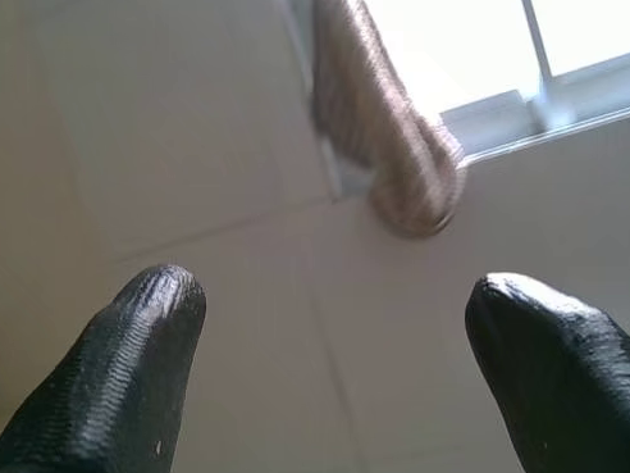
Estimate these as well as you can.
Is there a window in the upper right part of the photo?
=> Yes, there is a window in the upper right.
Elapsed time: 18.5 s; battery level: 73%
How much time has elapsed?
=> The elapsed time is 18.5 s.
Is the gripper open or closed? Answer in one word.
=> Open
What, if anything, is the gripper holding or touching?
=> The gripper isn't holding or touching anything.
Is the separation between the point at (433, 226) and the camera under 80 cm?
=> yes
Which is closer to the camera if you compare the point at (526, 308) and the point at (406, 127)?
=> point at (526, 308)
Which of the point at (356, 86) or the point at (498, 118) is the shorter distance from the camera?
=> point at (356, 86)
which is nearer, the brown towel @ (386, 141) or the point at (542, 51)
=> brown towel @ (386, 141)
